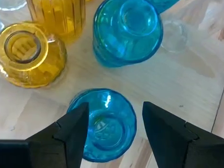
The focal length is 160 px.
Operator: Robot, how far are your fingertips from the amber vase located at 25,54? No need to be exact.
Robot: The fingertips are 0.08 metres from the amber vase located at 25,54.
